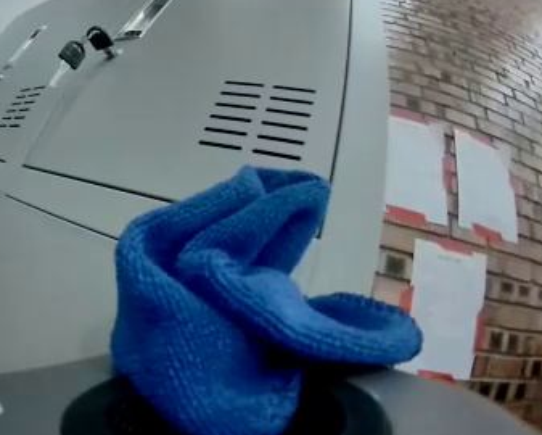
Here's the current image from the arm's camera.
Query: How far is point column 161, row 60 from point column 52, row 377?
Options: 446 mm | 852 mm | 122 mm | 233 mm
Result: 233 mm
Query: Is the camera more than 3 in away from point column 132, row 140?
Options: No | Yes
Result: Yes
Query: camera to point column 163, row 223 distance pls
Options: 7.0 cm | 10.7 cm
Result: 7.0 cm
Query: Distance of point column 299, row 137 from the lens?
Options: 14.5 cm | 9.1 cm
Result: 14.5 cm
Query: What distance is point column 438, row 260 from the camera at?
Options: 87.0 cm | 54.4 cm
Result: 54.4 cm
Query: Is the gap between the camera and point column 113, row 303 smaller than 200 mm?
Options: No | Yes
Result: Yes
